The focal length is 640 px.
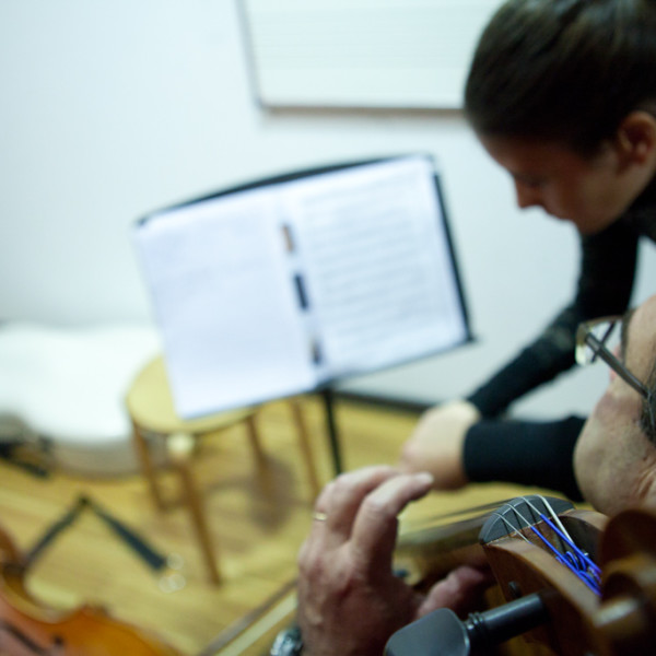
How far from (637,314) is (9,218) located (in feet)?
7.72

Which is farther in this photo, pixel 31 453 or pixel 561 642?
pixel 31 453

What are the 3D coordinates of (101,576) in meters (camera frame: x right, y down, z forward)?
(-0.59, 0.65, 1.68)

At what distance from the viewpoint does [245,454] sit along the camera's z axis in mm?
2051

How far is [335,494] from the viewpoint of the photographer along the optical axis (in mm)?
634

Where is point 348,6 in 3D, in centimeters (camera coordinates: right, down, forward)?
(5, -78, 154)

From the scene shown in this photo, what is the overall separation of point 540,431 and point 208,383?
0.59 metres

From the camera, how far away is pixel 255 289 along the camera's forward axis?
3.67ft

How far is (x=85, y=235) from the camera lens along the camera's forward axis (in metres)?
2.25

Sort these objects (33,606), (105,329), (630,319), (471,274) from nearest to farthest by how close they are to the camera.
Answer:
(630,319) → (33,606) → (471,274) → (105,329)

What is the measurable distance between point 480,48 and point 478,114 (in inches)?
3.1

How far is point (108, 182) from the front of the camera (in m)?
2.12

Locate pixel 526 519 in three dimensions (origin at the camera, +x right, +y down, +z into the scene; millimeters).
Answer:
(129, 124, 415)

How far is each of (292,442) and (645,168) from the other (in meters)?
1.45

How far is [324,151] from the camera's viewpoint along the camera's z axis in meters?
1.79

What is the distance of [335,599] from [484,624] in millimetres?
302

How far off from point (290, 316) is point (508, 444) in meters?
0.44

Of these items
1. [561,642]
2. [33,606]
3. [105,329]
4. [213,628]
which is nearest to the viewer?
[561,642]

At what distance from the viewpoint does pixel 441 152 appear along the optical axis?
1654 millimetres

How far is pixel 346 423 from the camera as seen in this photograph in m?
2.07

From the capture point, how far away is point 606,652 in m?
0.25

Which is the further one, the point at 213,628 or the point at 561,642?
the point at 213,628

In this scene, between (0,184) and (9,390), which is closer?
(9,390)
